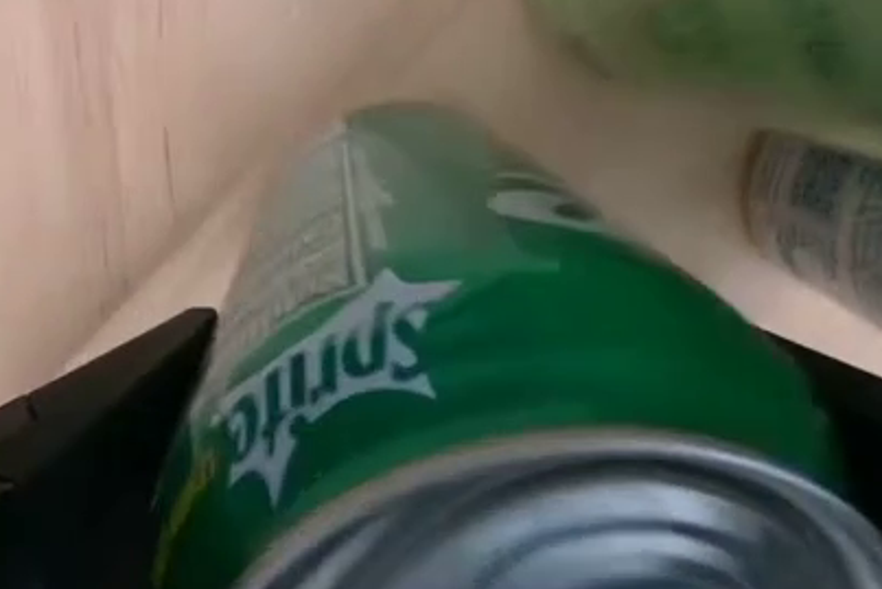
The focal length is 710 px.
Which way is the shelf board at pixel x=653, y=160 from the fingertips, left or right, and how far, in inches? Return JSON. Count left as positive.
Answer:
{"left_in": -2.1}
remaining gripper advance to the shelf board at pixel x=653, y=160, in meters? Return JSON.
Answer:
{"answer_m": 0.068}
